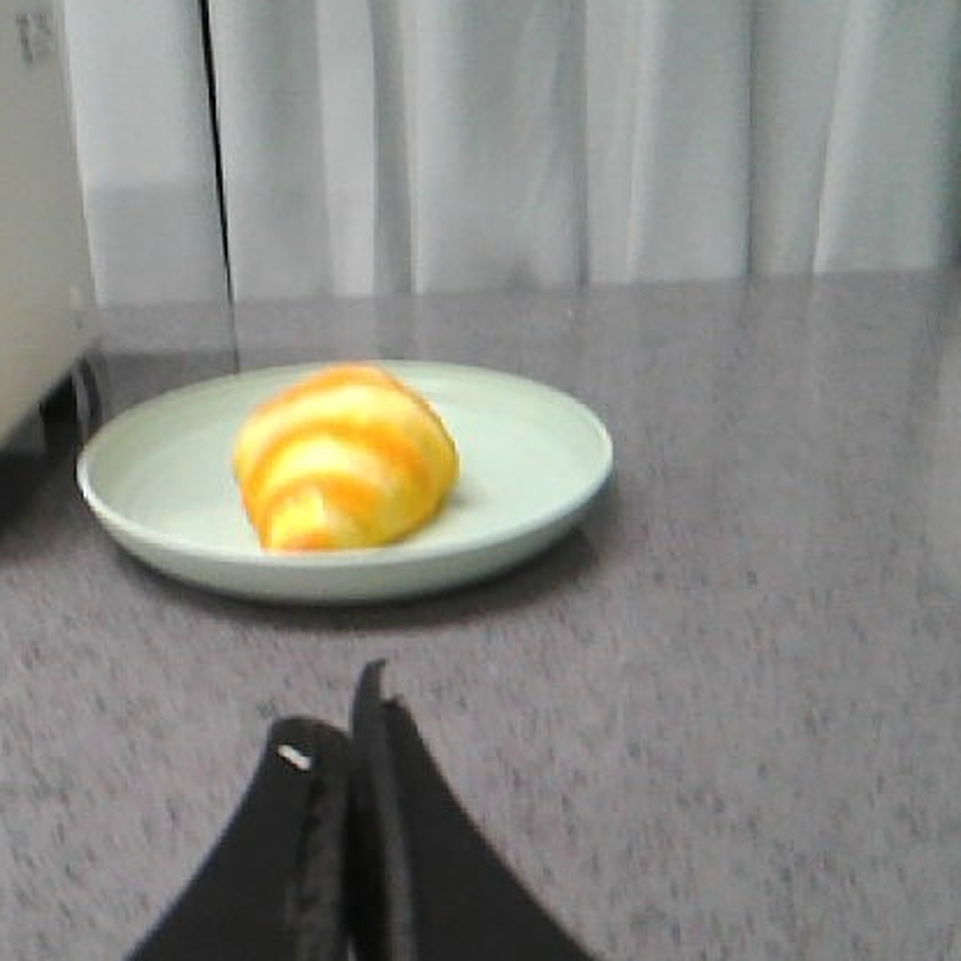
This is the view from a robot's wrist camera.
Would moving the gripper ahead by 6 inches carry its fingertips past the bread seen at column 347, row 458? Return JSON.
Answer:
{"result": false}
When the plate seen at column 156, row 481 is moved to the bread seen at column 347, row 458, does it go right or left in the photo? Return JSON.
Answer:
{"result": "right"}
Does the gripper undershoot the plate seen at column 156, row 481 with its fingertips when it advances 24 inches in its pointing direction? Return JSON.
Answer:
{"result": false}
